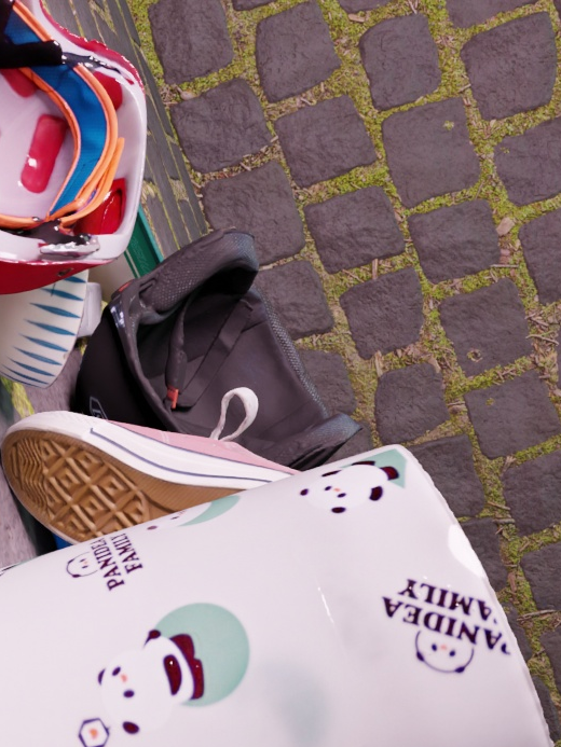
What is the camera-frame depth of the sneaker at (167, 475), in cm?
65.9
